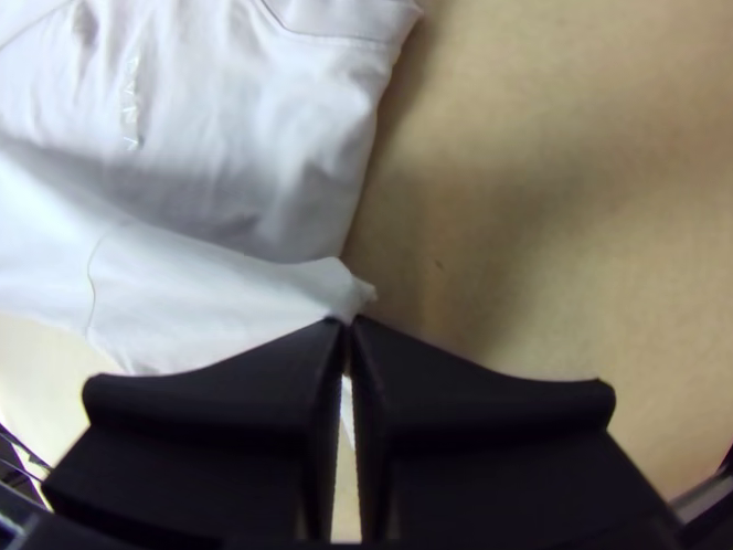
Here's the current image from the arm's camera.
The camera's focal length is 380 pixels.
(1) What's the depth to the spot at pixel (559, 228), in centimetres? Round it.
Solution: About 14 centimetres.
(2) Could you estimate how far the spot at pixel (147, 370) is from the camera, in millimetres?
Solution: About 186 millimetres.
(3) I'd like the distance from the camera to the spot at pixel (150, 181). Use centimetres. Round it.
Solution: About 16 centimetres.
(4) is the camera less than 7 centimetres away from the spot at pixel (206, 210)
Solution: Nope.
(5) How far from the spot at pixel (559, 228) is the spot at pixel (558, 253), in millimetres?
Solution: About 11 millimetres.
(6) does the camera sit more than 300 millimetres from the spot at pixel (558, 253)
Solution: Nope.
